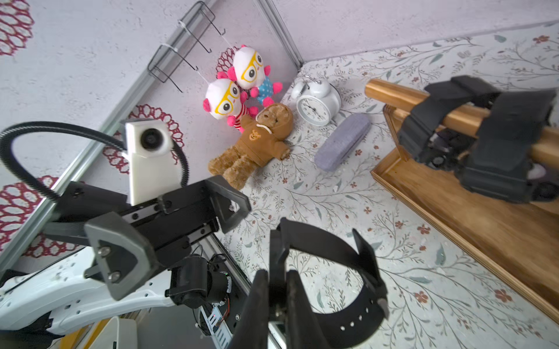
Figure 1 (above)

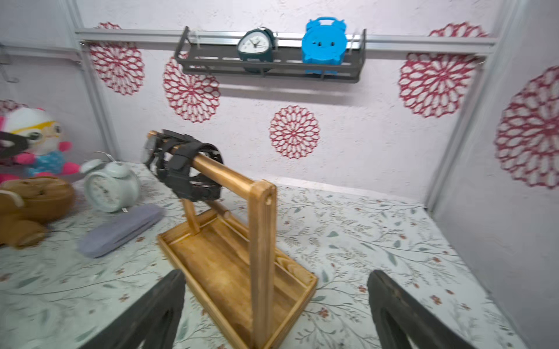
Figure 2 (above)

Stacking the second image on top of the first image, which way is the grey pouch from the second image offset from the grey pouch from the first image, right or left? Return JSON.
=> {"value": "left"}
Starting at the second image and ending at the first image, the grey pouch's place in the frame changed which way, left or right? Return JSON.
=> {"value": "right"}
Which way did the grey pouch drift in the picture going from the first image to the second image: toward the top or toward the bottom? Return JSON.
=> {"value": "toward the bottom"}
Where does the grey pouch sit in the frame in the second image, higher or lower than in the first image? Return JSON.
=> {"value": "lower"}
